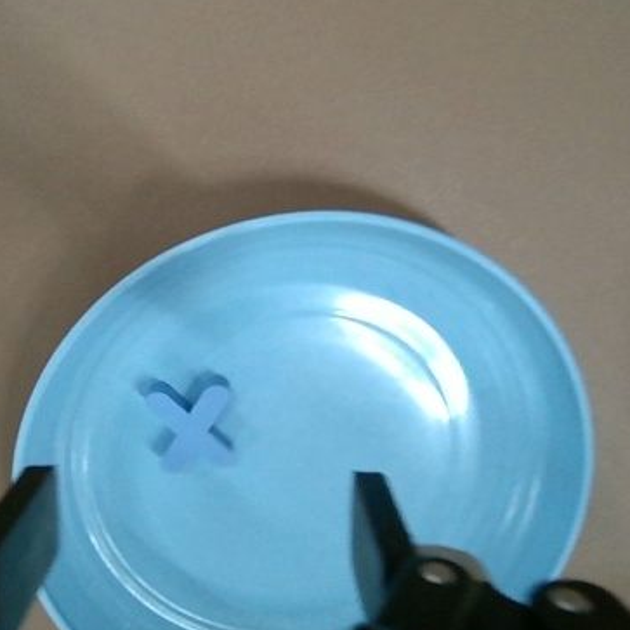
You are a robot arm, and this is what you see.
To aim the arm at the blue plate near 521,358, jog it 10.5 centimeters right and 2.3 centimeters up.
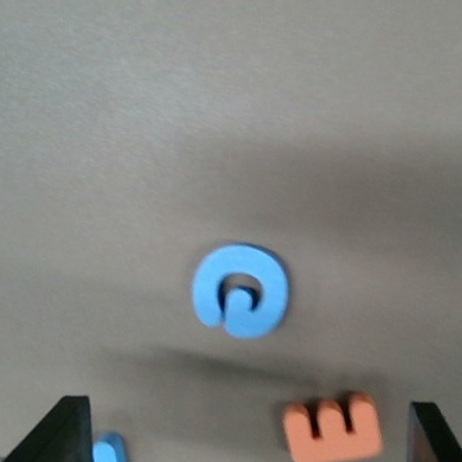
To aim the arm at the orange letter near 333,427, jog it 2.7 centimeters right and 1.0 centimeters down.
